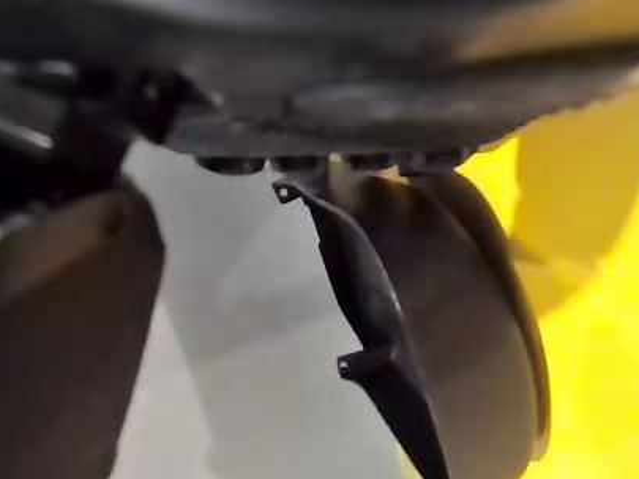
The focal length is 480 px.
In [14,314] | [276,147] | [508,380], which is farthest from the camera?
[508,380]

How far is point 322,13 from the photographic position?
0.045 meters

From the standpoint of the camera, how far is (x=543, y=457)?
0.195 m

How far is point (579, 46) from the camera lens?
0.051 metres

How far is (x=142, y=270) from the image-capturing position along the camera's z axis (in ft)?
0.185

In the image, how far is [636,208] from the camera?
5.64 inches

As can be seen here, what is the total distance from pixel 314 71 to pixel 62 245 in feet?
0.101

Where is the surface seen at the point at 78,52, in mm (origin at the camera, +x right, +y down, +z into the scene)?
(-24, -18, 46)

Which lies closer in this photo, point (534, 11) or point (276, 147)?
point (534, 11)

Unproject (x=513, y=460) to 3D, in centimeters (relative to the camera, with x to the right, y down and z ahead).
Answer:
(4.8, 5.5, 12.0)

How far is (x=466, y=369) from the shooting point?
11.5 centimetres

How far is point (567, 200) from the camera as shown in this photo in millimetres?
165

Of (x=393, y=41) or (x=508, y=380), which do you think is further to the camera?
(x=508, y=380)

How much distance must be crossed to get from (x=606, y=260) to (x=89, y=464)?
15.6cm

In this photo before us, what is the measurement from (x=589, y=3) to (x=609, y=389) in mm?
158

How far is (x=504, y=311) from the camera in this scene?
115 mm

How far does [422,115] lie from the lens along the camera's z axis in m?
0.057

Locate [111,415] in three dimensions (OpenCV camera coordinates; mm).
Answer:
(-27, 23, 60)

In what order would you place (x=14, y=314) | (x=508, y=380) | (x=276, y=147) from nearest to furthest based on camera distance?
(x=14, y=314)
(x=276, y=147)
(x=508, y=380)

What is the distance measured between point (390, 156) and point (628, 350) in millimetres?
123

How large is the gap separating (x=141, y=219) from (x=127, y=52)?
0.018 metres

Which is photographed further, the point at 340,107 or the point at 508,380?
the point at 508,380
